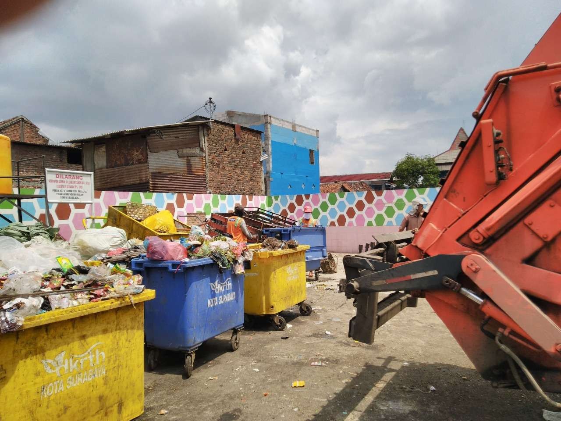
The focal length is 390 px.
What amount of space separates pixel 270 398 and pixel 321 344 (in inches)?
63.0

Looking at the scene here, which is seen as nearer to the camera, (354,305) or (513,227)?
(513,227)

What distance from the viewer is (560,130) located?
2408 mm

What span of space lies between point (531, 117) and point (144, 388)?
4.07 meters

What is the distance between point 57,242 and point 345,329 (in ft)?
15.3

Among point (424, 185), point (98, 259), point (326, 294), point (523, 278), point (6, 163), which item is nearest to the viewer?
point (523, 278)

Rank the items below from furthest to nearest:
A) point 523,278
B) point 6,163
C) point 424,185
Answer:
point 424,185 > point 6,163 > point 523,278

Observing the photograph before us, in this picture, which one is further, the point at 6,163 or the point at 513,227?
the point at 6,163

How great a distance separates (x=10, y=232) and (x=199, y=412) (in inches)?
181

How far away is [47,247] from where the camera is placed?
5.06 meters

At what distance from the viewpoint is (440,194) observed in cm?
306

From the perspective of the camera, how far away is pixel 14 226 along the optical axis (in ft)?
20.7

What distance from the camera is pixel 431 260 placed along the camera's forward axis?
2785mm

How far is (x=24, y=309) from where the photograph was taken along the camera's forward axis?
240cm

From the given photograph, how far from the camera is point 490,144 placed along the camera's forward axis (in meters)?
2.64

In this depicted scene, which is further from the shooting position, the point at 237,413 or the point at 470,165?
the point at 237,413

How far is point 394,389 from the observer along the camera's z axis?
3.75m

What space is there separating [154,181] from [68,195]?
9.91 meters

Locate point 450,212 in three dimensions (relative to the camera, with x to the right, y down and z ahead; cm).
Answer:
(129, 1, 292)

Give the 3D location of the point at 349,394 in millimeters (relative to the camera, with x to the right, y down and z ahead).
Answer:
(657, 1742, 3648)

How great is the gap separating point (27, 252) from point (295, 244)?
370cm

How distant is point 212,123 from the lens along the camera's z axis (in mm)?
18625

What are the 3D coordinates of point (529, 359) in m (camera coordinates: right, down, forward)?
(1.63, 0.98, 2.52)
